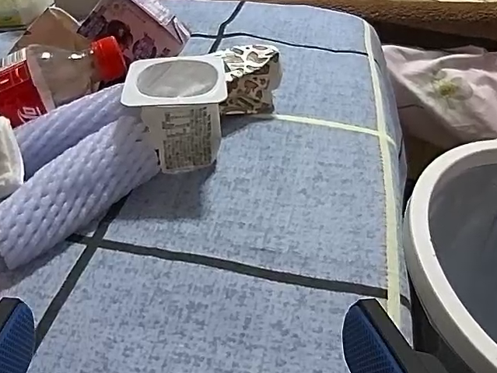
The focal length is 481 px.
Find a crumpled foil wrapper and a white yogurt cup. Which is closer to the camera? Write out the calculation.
Crumpled foil wrapper: pixel (250, 76), depth ~ 34.6 cm
White yogurt cup: pixel (177, 111), depth ~ 28.3 cm
Depths: 28.3 < 34.6
Closer to the camera: white yogurt cup
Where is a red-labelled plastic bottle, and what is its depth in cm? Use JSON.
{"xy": [40, 84], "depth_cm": 30.3}
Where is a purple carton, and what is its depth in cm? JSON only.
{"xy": [130, 22], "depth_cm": 34.1}
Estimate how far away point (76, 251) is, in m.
0.259
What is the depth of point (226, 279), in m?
0.237
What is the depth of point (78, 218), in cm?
26.3
